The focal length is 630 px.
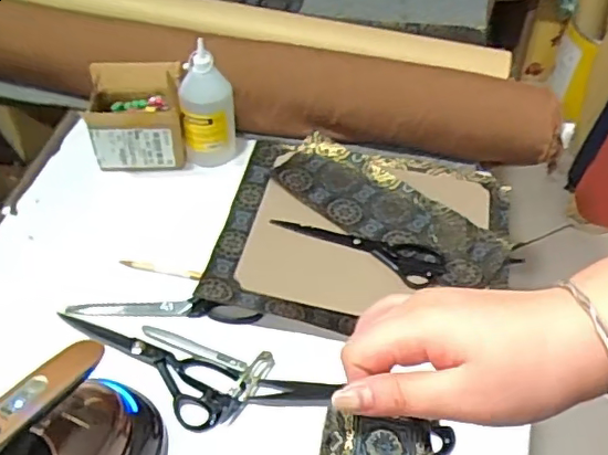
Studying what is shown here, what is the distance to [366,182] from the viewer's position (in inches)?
37.18

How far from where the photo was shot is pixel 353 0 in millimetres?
1315

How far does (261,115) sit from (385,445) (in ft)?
2.362

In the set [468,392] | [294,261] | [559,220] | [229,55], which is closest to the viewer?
[468,392]

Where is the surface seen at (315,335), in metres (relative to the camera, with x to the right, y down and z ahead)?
(0.014, 0.131, 0.759)

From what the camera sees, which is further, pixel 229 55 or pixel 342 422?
pixel 229 55

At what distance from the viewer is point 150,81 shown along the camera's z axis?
2.957 feet

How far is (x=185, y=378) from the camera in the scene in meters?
0.719

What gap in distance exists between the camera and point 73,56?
967 mm

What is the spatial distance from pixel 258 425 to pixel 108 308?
240mm

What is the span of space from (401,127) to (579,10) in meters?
1.514

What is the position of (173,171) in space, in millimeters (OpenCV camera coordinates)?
(-195, -83, 932)

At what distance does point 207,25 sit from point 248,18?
0.235 feet

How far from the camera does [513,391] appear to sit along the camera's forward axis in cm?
29.6

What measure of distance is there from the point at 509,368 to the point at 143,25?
832 mm

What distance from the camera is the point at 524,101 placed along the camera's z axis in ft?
3.117

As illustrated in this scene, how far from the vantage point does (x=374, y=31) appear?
1.076 meters

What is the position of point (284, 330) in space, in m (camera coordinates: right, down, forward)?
(-0.024, 0.126, 0.762)

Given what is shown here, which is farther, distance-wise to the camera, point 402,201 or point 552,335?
point 402,201

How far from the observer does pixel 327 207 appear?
35.83 inches

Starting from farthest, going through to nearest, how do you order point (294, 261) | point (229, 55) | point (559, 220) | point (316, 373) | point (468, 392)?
1. point (559, 220)
2. point (229, 55)
3. point (294, 261)
4. point (316, 373)
5. point (468, 392)
